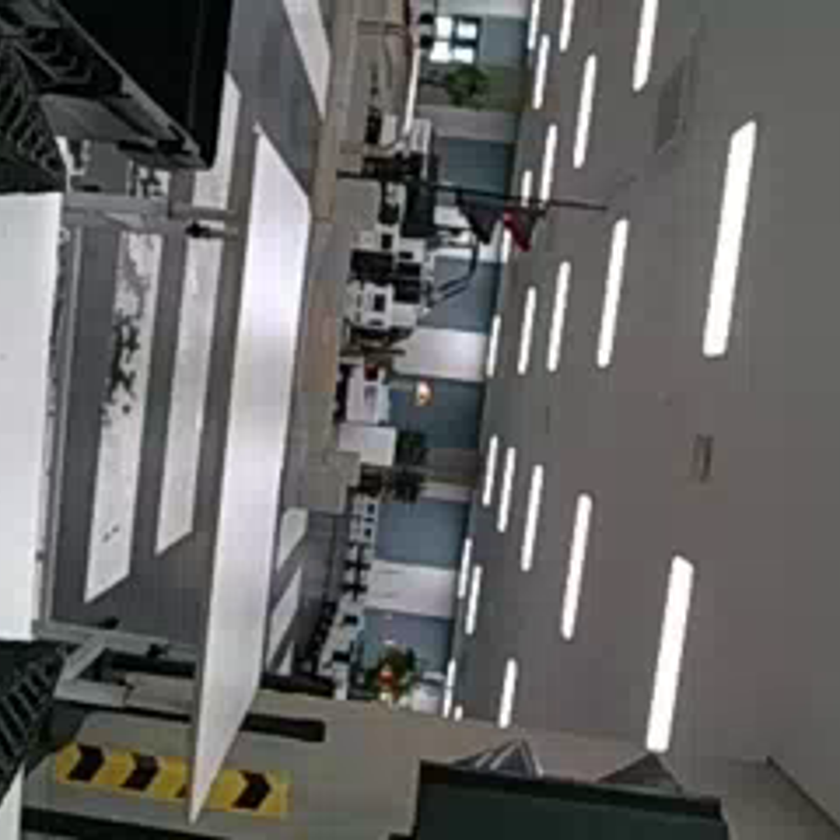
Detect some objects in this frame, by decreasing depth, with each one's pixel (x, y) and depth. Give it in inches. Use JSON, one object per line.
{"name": "white panel", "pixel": [421, 589], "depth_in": 513.9}
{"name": "white panel", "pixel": [428, 351], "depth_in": 492.3}
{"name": "white ceiling light", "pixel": [617, 243], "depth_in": 262.0}
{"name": "white ceiling light", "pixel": [582, 523], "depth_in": 261.8}
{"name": "white ceiling light", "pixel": [680, 579], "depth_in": 167.8}
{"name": "white ceiling light", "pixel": [743, 141], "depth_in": 163.2}
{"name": "white panel", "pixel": [187, 414], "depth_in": 139.8}
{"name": "yellow black striped sign", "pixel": [159, 778], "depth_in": 99.1}
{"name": "white panel", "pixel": [278, 229], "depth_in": 56.6}

